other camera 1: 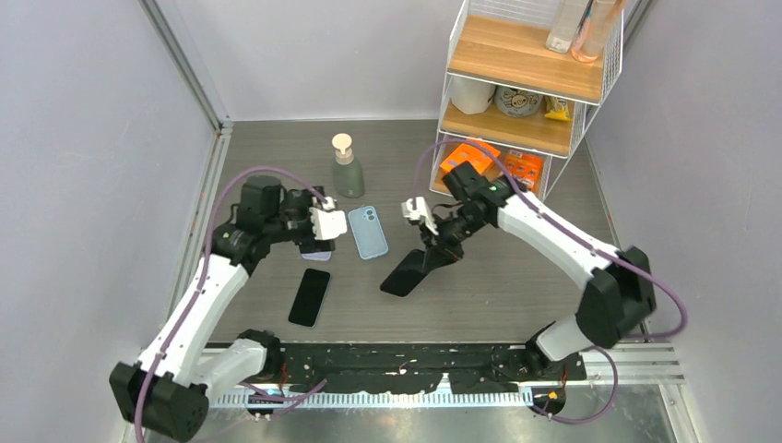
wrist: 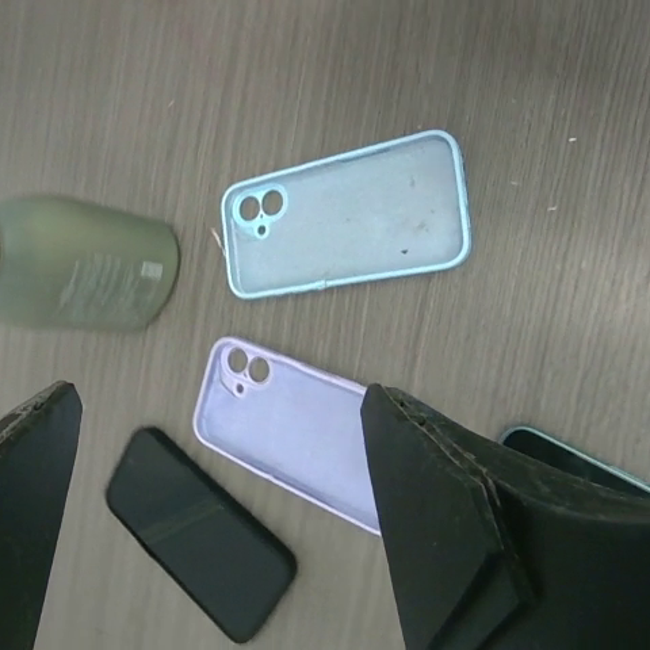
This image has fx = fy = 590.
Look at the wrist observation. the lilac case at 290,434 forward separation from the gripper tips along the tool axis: 10 centimeters
